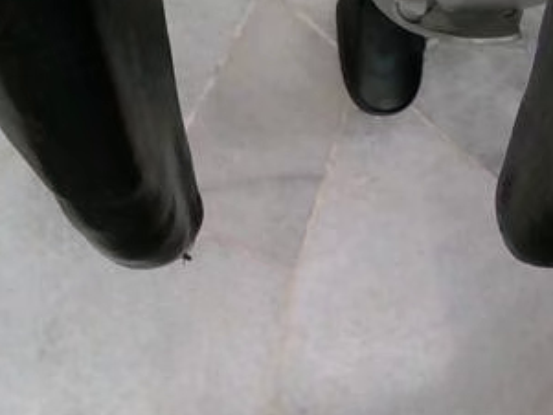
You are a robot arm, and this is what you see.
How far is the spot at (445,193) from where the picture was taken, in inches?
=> 25.2
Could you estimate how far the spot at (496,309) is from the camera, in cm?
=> 64.1
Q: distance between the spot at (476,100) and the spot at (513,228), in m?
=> 0.565
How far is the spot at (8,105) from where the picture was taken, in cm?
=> 6.6
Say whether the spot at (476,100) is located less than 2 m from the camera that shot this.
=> yes
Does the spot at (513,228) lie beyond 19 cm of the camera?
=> no
